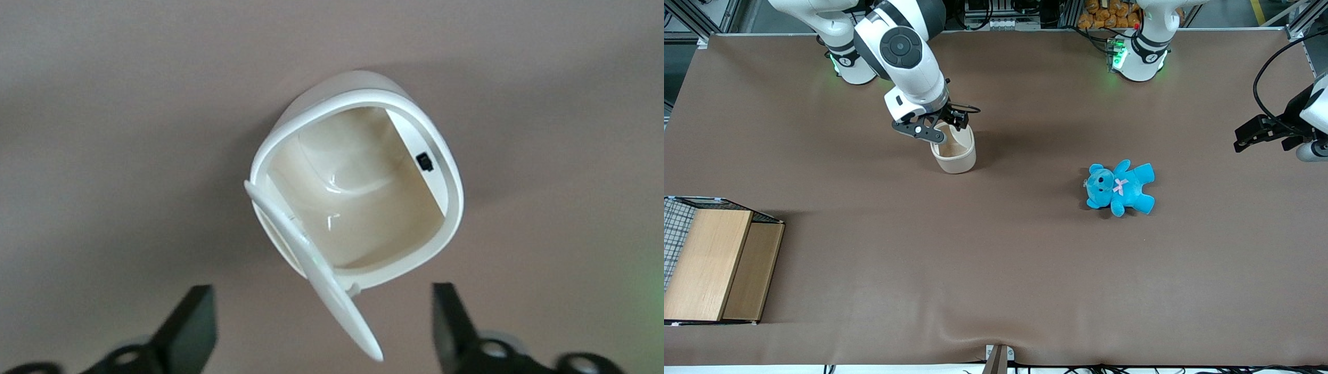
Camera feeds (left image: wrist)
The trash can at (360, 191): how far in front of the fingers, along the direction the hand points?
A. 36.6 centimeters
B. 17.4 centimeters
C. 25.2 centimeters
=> C
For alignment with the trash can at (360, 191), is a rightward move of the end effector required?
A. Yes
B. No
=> A
